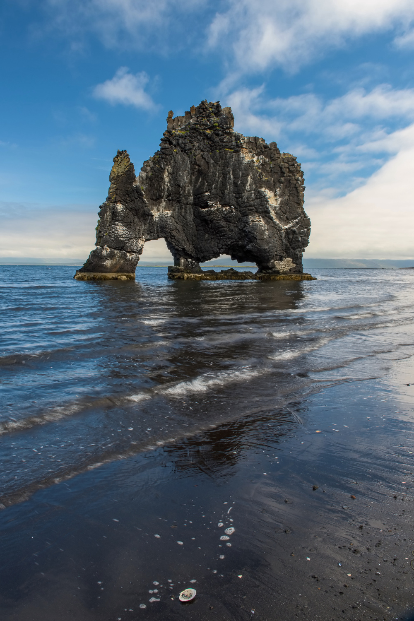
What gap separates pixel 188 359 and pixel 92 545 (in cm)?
557

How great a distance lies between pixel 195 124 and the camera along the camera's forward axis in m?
41.5

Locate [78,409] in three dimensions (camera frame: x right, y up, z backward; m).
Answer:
(-1.95, -1.51, -5.02)

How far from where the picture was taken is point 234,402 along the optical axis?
5.41m

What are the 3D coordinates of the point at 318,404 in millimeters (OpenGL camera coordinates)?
(1817, -1521, -5348)

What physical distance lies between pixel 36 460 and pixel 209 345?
6.07m

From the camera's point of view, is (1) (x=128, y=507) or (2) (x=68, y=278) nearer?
(1) (x=128, y=507)

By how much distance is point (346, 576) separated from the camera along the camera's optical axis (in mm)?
2188

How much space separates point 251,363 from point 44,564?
229 inches

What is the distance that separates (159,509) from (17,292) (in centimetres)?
2618

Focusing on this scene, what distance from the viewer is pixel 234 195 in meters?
43.2

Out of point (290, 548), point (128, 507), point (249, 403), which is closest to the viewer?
point (290, 548)

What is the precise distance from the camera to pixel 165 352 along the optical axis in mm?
8547

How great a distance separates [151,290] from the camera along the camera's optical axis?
96.0ft

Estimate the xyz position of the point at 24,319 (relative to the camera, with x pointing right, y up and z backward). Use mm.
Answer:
(-7386, -360, -13320)

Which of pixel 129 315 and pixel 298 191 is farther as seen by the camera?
pixel 298 191

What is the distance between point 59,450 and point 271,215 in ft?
145

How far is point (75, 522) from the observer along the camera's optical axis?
8.86ft

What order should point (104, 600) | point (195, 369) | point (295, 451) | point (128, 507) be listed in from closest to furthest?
1. point (104, 600)
2. point (128, 507)
3. point (295, 451)
4. point (195, 369)

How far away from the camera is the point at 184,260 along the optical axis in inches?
1833

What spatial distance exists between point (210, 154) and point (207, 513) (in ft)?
148

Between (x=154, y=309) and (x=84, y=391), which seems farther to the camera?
(x=154, y=309)

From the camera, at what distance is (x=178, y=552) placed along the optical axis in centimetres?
239
